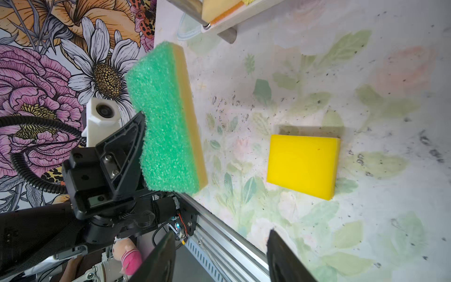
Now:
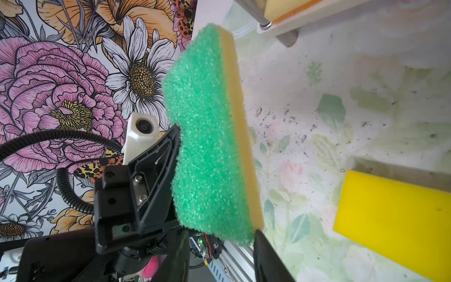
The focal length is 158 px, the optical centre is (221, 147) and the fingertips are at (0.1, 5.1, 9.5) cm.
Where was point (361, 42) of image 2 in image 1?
[276, 38]
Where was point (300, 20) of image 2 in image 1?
[230, 21]
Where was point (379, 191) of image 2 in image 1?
[289, 145]
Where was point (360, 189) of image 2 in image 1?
[279, 146]
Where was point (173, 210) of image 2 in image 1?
[142, 180]
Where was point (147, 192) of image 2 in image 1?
[118, 168]
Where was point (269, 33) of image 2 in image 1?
[211, 32]
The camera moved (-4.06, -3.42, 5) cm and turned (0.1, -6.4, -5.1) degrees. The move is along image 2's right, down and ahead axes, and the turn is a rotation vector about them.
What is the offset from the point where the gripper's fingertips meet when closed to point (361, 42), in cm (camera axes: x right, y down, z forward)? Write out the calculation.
In image 1: (276, 38)
Lens distortion: small
Corrected for the turn = (276, 38) rotated by (-0.1, 6.4, 5.1) degrees = (307, 39)
Disparity in x = 307 - 361 = -54 px
Pixels from centre = 307 - 221 = 86 px
Depth = (focal length * move right - pixels from centre * move ahead) / disparity = (158 * (-4.06) - 86 * 5) / (-54) = (-641.48 - 430) / (-54) = -1071.48 / (-54) = 19.8 cm
Right of the camera ~ 17.6 cm
Down from the camera ~ -12.3 cm
Offset = (right, down, depth) - fingertips = (17.6, -12.3, 19.8) - (0.1, 5.1, 9.5) = (17.5, -17.4, 10.3) cm
Between the fingers? no
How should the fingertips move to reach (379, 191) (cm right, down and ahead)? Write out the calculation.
In image 1: (289, 145)
Lens distortion: small
Corrected for the turn = (289, 145) rotated by (-0.1, 6.4, 5.1) degrees = (311, 152)
Disparity in x = 311 - 379 = -68 px
Pixels from centre = 311 - 221 = 90 px
Depth = (focal length * move right - pixels from centre * move ahead) / disparity = (158 * (-4.06) - 90 * 5) / (-68) = (-641.48 - 450) / (-68) = -1091.48 / (-68) = 16.1 cm
Right of the camera ~ 16.2 cm
Down from the camera ~ 4.2 cm
Offset = (right, down, depth) - fingertips = (16.2, 4.2, 16.1) - (0.1, 5.1, 9.5) = (16.1, -0.9, 6.6) cm
Between the fingers? no
